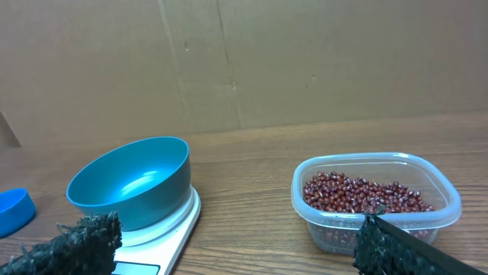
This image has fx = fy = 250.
Operator: How far from the tips of my gripper is the white scale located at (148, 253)? (Unit: cm) A rough figure will do.
Robot: 26 cm.
Operator: Left or right: where is the blue bowl located at (133, 182) relative to the jaws?
Robot: Left.
Operator: The blue bowl located at (133, 182): how far in front of the fingers, along the direction the hand points? (Unit: cm) A rough figure will do.
Robot: 27 cm.
